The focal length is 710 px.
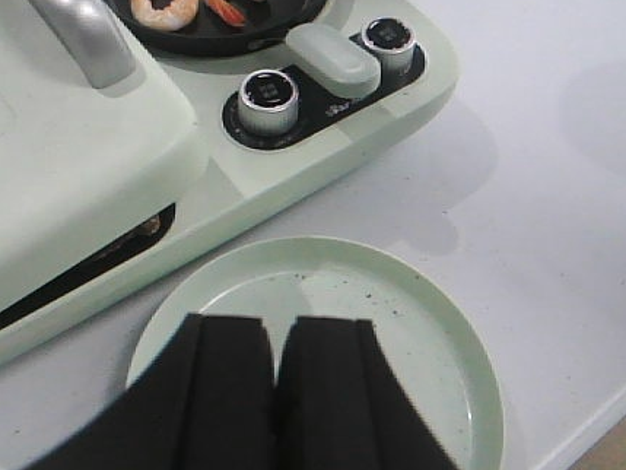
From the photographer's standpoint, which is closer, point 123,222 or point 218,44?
point 123,222

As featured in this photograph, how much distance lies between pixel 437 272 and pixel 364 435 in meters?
0.344

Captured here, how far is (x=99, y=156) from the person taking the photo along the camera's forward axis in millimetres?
306

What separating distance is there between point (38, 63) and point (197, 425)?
0.291m

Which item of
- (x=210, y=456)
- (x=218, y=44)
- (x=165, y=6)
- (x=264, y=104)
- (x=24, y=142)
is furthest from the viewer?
(x=165, y=6)

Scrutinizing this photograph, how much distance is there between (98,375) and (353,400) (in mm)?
308

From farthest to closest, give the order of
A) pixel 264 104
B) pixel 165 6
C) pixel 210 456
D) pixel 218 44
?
1. pixel 165 6
2. pixel 218 44
3. pixel 264 104
4. pixel 210 456

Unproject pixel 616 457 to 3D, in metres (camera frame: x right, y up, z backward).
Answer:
(0.478, -0.350, -1.178)

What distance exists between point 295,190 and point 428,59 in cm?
12.1

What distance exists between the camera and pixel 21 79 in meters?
0.328

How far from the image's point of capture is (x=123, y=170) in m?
0.306

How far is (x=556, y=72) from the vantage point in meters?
0.518

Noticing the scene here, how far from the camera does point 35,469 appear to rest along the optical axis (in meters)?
0.073

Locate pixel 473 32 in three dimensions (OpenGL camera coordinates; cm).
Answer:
(12.0, 15.1, -53.7)

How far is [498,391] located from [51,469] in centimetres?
32.0

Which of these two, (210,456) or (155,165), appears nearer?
(210,456)

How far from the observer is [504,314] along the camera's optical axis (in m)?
0.411

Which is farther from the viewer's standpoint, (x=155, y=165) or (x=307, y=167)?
(x=307, y=167)

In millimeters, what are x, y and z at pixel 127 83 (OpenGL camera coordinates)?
(-85, 69, -323)

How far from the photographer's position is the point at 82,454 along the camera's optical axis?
2.99 inches

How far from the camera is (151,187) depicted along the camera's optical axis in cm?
31.7

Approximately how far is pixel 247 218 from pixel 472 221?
14.6 cm

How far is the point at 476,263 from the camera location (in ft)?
1.404
